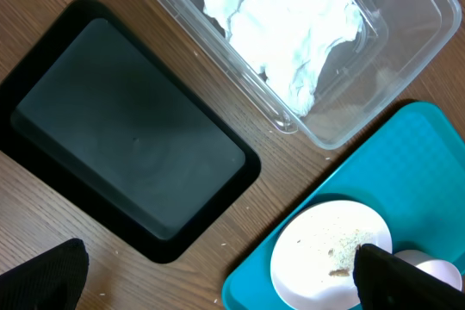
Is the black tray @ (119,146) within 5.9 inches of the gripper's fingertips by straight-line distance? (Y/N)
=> N
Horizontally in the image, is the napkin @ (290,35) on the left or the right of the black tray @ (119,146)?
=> right
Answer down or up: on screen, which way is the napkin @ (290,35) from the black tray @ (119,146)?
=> up
